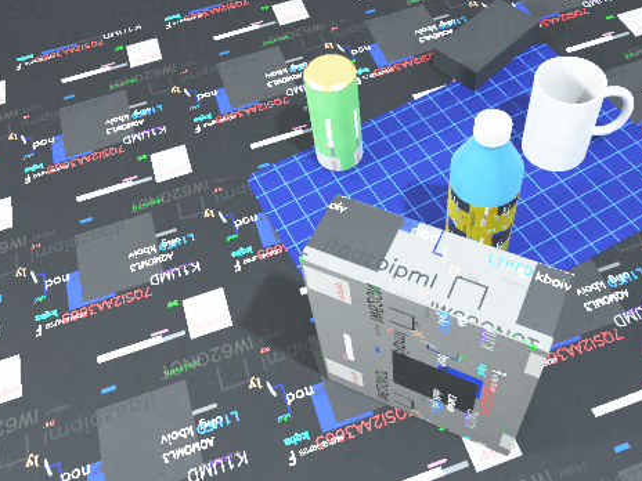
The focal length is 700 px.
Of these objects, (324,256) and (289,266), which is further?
(289,266)

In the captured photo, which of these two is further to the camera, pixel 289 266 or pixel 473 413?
pixel 289 266

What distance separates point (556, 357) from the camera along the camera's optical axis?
642mm

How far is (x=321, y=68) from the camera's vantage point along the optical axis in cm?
68.3

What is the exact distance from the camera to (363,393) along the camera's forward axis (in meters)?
0.638

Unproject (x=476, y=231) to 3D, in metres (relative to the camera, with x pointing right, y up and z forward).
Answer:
(0.143, 0.008, 0.636)

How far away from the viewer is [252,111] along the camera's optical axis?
0.848m

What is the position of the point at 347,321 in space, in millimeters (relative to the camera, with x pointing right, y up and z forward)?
(20, -60, 520)

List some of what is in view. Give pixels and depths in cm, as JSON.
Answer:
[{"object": "mug", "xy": [567, 125], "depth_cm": 68.7}, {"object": "box", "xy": [430, 319], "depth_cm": 45.4}, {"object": "bottle", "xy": [486, 183], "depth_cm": 58.1}, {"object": "can", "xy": [334, 111], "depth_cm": 69.4}]

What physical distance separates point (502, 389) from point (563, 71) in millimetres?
382

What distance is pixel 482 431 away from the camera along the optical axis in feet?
1.895

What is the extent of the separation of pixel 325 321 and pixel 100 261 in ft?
1.052

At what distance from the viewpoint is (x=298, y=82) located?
86.7cm

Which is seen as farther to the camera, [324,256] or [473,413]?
[473,413]

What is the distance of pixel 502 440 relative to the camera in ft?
1.874

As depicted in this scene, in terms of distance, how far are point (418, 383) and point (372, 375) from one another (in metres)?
0.047

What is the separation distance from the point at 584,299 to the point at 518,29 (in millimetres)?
354

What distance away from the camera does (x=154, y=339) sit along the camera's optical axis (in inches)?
27.36
